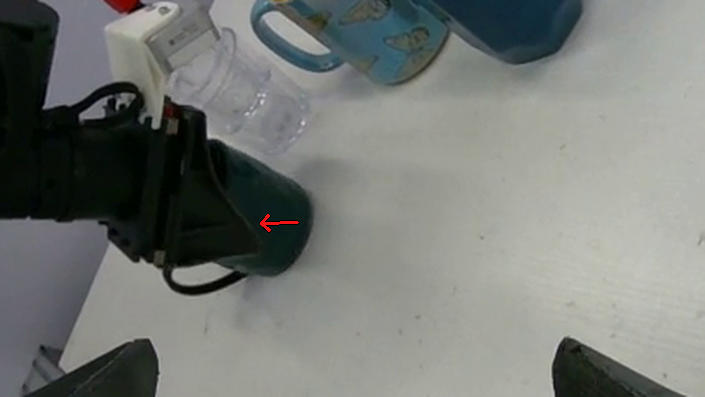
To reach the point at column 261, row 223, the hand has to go left.
